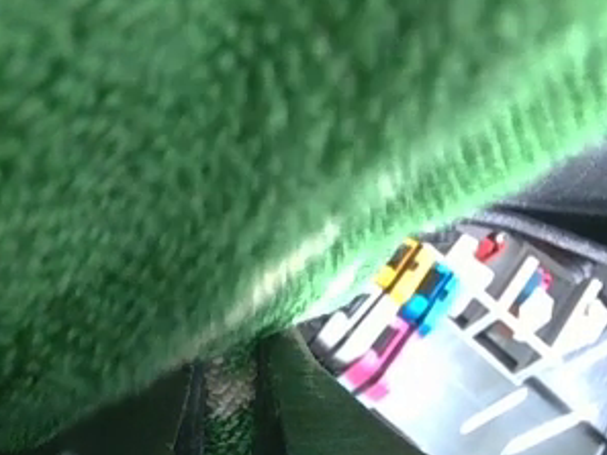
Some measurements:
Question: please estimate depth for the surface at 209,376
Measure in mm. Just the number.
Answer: 103

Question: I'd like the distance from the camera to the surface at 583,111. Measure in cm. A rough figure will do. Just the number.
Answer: 10

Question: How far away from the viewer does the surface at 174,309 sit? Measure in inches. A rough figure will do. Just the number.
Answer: 4

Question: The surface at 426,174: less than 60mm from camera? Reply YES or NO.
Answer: NO

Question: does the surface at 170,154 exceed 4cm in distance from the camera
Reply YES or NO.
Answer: YES

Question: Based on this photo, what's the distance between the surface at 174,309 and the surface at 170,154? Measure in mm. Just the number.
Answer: 24

